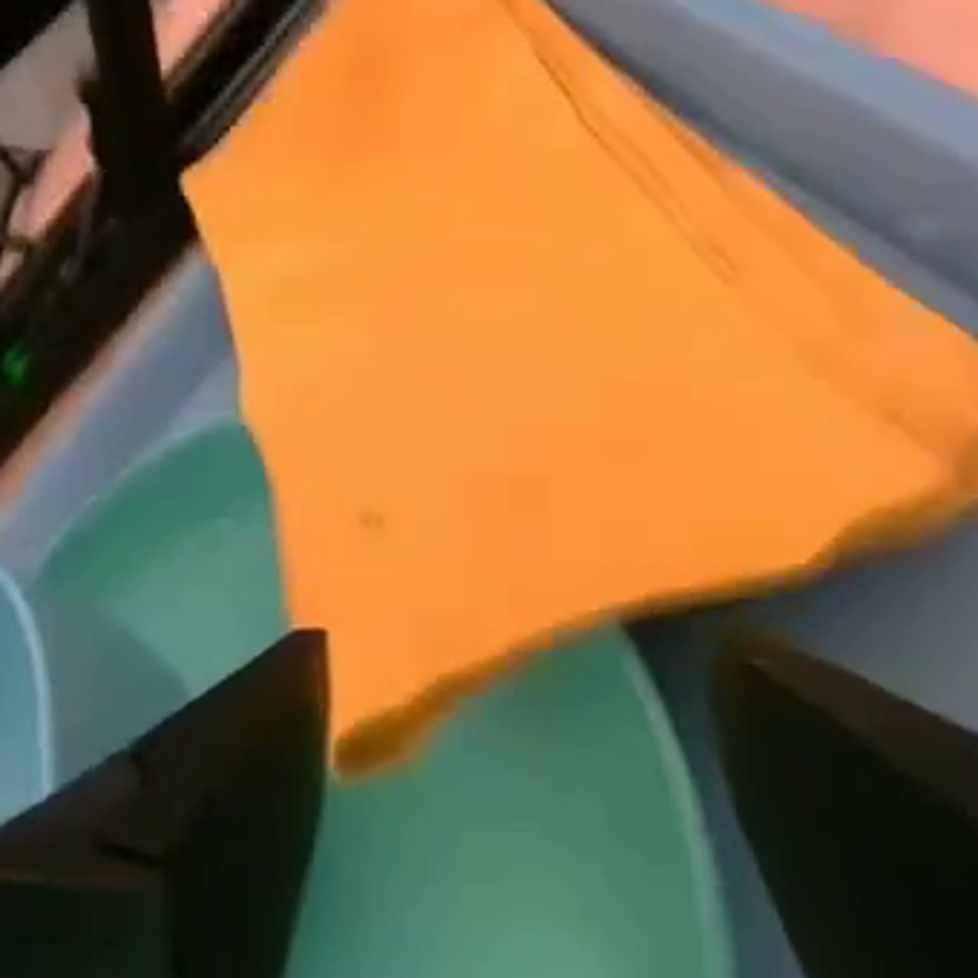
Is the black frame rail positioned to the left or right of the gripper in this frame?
Left

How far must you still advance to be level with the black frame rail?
11 inches

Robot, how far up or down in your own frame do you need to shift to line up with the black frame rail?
1 inch up

